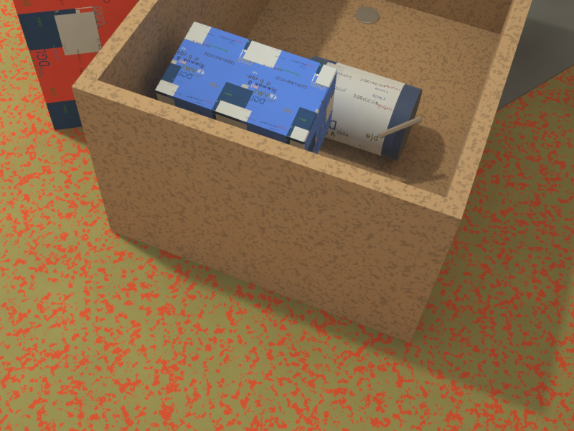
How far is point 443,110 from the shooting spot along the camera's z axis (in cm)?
71.6

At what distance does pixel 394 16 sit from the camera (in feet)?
2.586

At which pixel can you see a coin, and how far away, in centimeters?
[367,15], 78.4 centimeters

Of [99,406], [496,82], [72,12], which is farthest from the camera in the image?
[72,12]

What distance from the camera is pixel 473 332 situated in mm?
592

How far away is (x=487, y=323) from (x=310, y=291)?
14.4cm

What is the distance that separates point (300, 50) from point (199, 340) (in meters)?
0.324

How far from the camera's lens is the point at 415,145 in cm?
69.0

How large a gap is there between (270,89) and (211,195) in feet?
0.289

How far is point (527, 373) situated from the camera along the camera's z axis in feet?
1.883

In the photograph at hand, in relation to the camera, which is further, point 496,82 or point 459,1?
point 459,1

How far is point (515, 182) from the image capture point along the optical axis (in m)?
0.678

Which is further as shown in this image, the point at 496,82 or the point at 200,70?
the point at 200,70

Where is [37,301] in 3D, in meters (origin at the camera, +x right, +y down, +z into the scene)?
(-0.195, 0.067, 0.591)

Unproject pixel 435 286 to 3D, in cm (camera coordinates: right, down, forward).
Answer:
(12.1, 5.7, 61.4)

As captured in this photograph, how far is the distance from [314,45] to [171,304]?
31.4 cm

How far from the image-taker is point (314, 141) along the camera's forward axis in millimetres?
566

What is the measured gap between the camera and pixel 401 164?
67.7 centimetres
